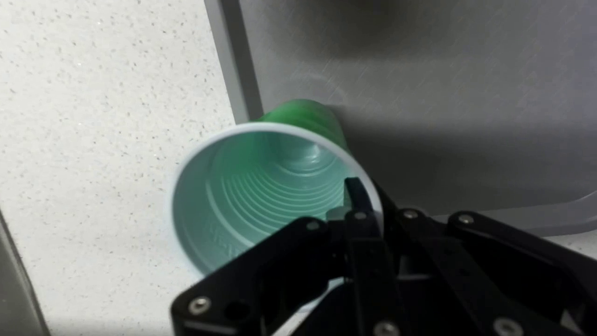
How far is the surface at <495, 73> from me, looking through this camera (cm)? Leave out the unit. 24.0
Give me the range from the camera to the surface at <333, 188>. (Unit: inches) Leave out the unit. 8.4
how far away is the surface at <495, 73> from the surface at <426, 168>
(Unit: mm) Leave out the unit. 82
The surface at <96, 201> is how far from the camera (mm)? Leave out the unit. 318
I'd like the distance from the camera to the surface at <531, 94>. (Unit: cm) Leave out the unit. 24.3
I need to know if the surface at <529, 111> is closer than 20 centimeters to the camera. no
